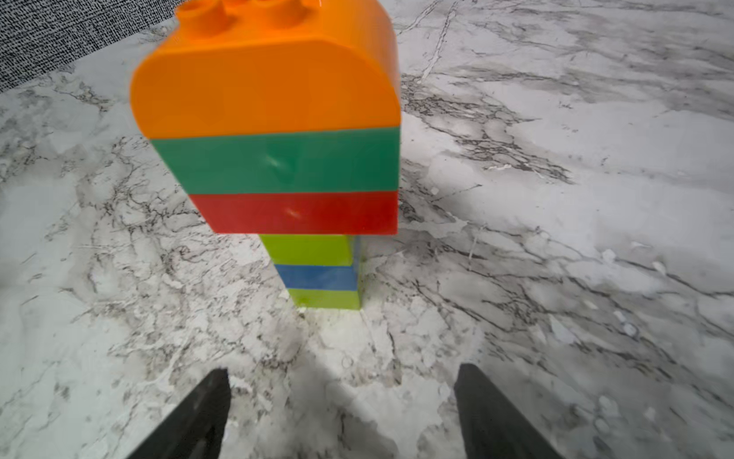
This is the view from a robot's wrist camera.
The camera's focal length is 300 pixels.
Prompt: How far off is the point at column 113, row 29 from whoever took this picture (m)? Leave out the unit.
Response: 0.415

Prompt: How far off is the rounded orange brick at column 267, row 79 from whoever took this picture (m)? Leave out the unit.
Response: 0.056

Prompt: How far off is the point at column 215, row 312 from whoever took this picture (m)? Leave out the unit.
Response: 0.147

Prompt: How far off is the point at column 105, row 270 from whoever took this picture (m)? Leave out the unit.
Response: 0.166

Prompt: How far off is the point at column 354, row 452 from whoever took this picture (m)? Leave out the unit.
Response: 0.114

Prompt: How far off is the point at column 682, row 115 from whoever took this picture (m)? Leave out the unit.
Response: 0.206

